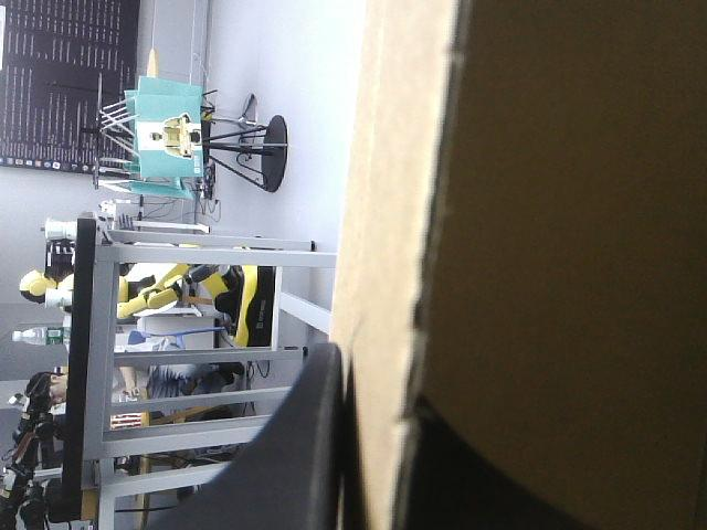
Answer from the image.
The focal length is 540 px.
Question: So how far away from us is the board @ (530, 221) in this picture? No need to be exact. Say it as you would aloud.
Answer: eight centimetres

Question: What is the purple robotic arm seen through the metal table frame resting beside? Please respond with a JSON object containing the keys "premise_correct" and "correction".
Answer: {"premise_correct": false, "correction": "The robotic arm seen through the metal table frame is yellow and black, not purple."}

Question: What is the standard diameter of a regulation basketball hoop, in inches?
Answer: 18 inches

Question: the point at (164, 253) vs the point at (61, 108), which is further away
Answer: the point at (61, 108)

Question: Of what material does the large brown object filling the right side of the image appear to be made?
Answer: It appears to be made of cardboard.

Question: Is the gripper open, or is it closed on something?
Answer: Closed on an edge

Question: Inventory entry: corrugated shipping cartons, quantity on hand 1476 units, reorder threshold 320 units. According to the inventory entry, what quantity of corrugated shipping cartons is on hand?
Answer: 1476 units

